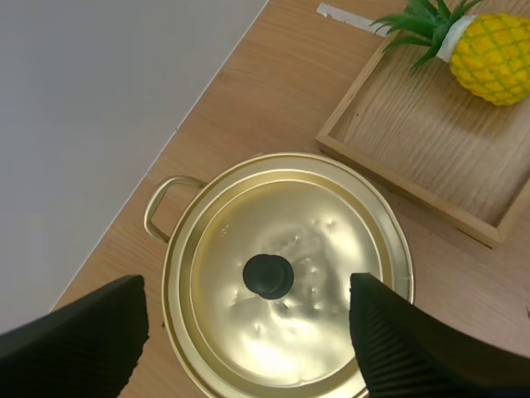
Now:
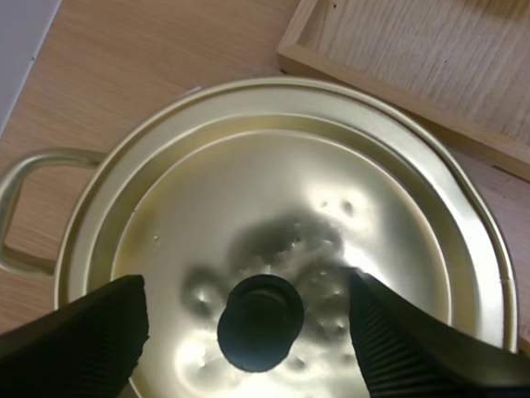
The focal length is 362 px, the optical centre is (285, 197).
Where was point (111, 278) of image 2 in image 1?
[196, 250]
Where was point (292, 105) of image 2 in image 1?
[307, 168]
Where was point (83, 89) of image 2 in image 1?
[200, 149]
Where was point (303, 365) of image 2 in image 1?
[287, 308]
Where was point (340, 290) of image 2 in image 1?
[315, 270]
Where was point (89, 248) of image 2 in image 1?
[189, 230]
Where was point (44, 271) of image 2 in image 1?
[164, 240]
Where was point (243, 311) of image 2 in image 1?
[258, 262]
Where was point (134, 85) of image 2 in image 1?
[230, 150]
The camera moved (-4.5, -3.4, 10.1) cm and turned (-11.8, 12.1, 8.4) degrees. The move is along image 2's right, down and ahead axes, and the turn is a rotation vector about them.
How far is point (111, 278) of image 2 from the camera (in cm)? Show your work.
In image 1: (196, 250)
Lens distortion: small
Without the rotation = (196, 250) rotated by (11.8, -12.1, -8.4) degrees = (115, 195)
Shift in y = 195 - 278 = -83 px
Pixels from centre = 195 - 197 = -2 px
Depth = (focal length × move down - pixels from centre × move ahead) / shift = (362 × (-3.4) - (-2) × 10.1) / (-83) = (-1230.8 - (-20.2)) / (-83) = -1210.6 / (-83) = 14.6 cm
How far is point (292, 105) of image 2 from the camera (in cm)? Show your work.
In image 1: (307, 168)
Lens distortion: small
Without the rotation = (307, 168) rotated by (11.8, -12.1, -8.4) degrees = (219, 93)
Shift in x = 219 - 292 = -73 px
Pixels from centre = 219 - 285 = -66 px
Depth = (focal length × move right - pixels from centre × move ahead) / shift = (362 × (-4.5) - (-66) × 10.1) / (-73) = (-1629 - (-666.6)) / (-73) = -962.4 / (-73) = 13.2 cm
